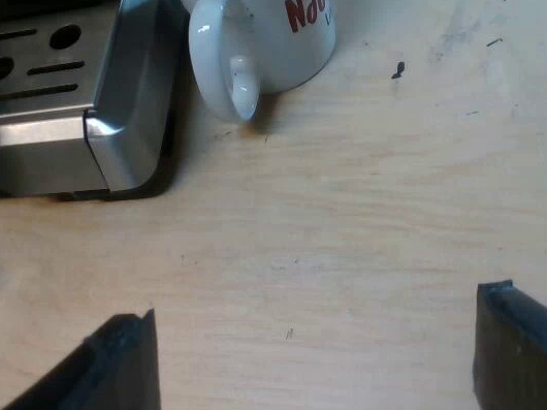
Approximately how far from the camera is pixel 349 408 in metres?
0.268

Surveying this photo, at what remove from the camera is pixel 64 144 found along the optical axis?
0.320 meters

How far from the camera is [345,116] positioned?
0.353 metres

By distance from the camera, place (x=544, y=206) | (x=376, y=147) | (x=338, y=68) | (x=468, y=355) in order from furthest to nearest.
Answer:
1. (x=338, y=68)
2. (x=376, y=147)
3. (x=544, y=206)
4. (x=468, y=355)

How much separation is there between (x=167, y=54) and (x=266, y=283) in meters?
0.148

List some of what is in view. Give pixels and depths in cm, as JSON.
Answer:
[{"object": "white mug", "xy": [257, 10], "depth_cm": 32.2}, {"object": "wooden tabletop", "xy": [423, 181], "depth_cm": 31.8}, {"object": "drip tray", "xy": [51, 98], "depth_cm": 33.0}]

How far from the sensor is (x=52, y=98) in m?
0.329

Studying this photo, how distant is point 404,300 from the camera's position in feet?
0.942

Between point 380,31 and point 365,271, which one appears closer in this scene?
point 365,271

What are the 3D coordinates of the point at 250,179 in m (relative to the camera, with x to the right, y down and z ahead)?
(-0.013, -0.014, 0.346)

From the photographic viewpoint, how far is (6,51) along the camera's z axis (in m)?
0.361

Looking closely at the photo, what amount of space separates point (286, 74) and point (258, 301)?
13.6cm

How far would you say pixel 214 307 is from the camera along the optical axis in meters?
0.310

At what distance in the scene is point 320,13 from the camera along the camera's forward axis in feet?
1.152

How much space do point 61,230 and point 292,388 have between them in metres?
0.165

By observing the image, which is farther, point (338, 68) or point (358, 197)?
point (338, 68)

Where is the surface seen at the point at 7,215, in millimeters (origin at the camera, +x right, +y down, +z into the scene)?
(-155, 6, 376)

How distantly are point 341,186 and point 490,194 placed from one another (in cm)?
7.5
